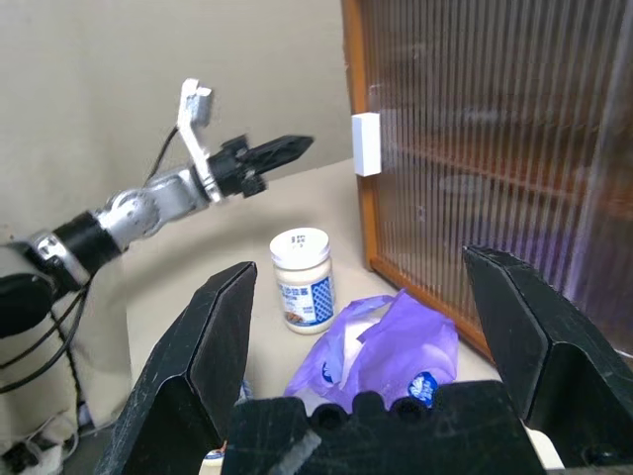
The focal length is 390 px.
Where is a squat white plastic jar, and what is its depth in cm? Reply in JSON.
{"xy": [300, 251], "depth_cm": 34.2}
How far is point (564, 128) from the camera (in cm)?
20.9
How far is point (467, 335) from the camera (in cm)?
30.6
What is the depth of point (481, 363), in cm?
29.4
